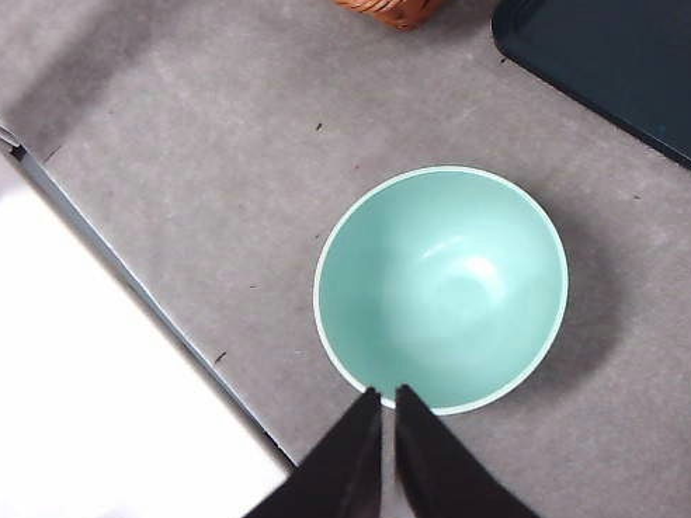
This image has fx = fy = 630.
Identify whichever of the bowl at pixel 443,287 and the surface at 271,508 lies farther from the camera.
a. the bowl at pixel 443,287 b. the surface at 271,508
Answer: a
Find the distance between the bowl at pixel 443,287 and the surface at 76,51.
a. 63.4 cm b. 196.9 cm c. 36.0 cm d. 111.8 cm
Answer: c
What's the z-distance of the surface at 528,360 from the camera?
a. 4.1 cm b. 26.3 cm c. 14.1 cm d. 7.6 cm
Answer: b
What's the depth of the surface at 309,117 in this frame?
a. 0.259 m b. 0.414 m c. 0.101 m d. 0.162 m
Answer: b
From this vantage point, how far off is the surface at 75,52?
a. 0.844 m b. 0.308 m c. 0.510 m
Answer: c
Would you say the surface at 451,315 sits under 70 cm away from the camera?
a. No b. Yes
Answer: b
